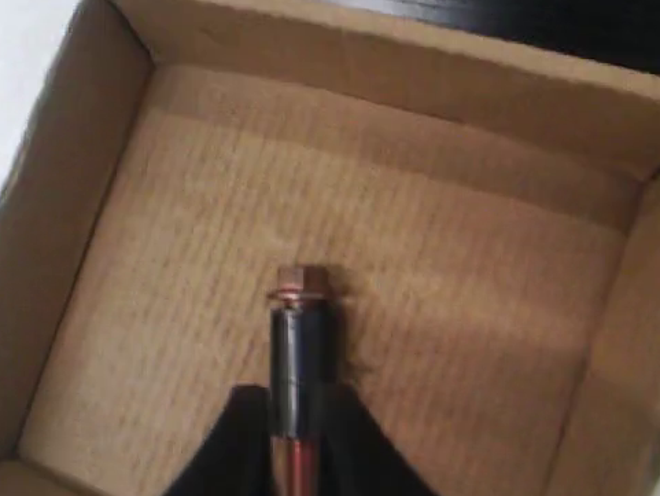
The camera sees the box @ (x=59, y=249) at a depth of 7.8 inches.
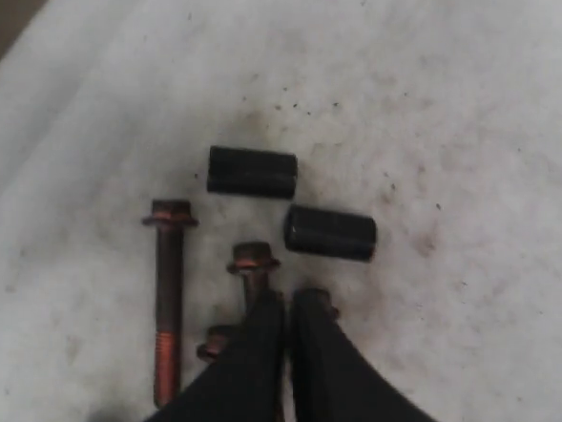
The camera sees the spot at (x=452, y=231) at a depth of 8.0 inches.
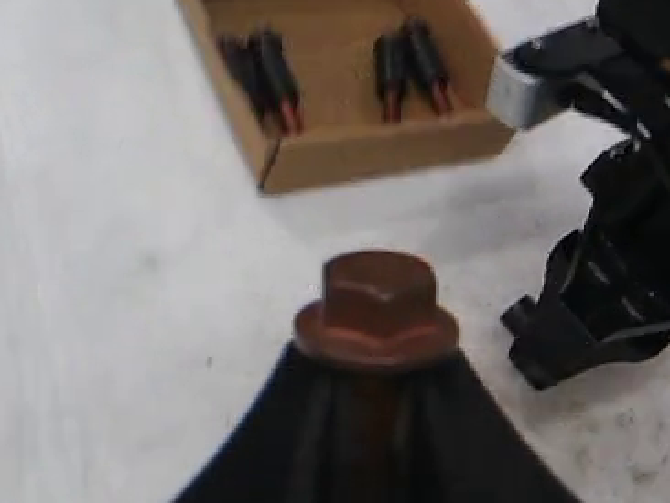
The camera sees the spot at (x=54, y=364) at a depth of 14.7 inches.
